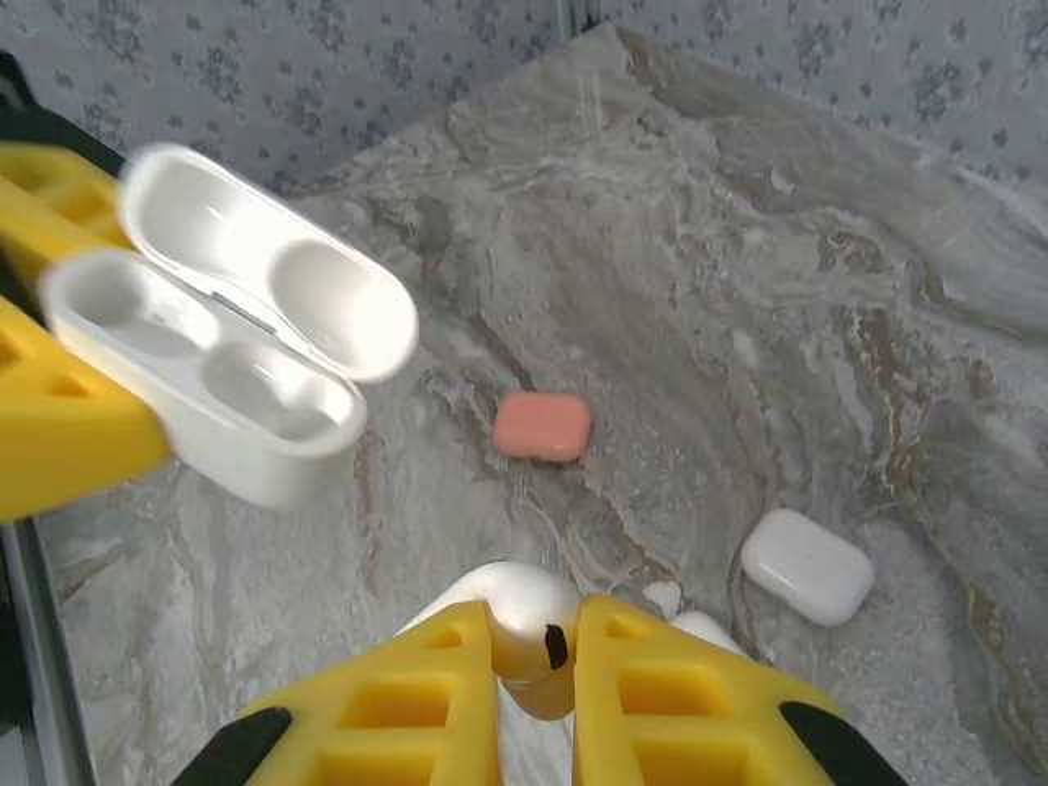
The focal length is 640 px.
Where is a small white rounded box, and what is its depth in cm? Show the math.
Position in the image: (795, 557)
Edges: (785, 599), (829, 532)
Span in the image = sqrt((829 - 785)**2 + (599 - 532)**2) = 80 px
Actual span ~ 4.1 cm
Depth = focal length * actual span / span in the image = 640 * 4.1 / 80 = 32.8 cm
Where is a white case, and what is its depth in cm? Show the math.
Position in the image: (246, 320)
Edges: (103, 249), (366, 416)
Span in the image = sqrt((366 - 103)**2 + (416 - 249)**2) = 312 px
Actual span ~ 5.6 cm
Depth = focal length * actual span / span in the image = 640 * 5.6 / 312 = 11.5 cm
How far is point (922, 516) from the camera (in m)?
0.343
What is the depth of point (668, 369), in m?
0.428
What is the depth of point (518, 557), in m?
0.367
